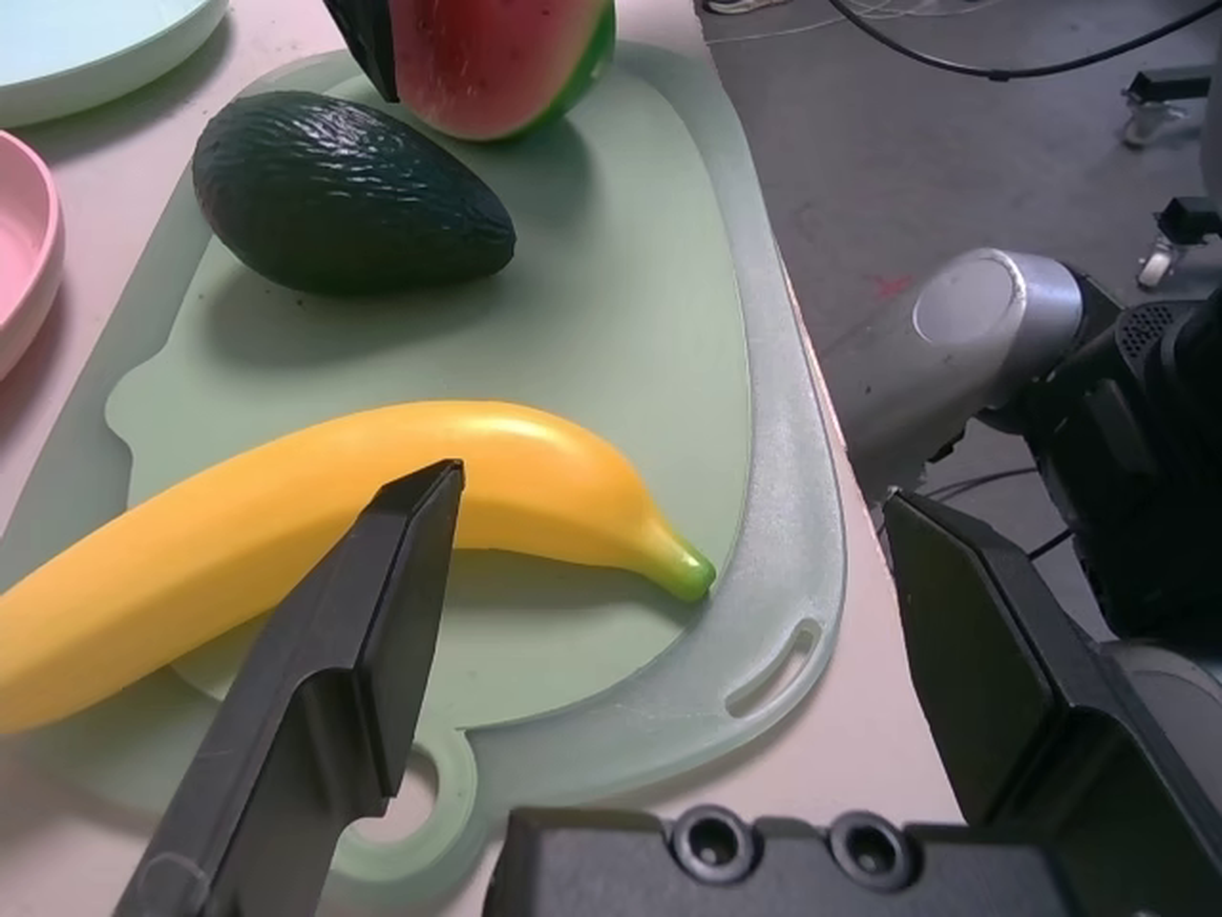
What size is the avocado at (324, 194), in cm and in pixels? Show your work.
Physical size ~ 9.8 cm
Endpoints: (190, 167), (516, 235)
Size in pixels = sqrt((516 - 190)**2 + (235 - 167)**2) = 333 px
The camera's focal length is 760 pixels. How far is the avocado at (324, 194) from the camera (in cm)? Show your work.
Distance from the camera = focal length * physical size / size in pixels = 760 * 9.8 / 333 = 22.4 cm
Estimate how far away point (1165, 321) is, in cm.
36.1
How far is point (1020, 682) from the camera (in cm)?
8.4
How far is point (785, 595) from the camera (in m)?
0.18
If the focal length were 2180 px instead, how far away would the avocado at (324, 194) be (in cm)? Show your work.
Distance from the camera = focal length * physical size / size in pixels = 2180 * 9.8 / 333 = 64.2 cm
